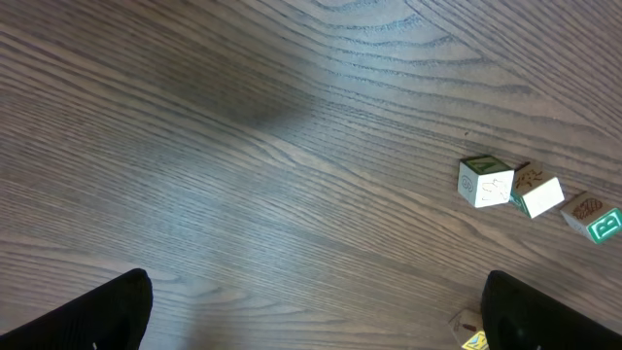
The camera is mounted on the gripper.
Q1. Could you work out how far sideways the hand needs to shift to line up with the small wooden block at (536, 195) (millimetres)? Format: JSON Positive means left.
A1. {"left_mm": -187}

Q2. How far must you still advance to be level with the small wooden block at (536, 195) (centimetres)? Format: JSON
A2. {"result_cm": 15.6}

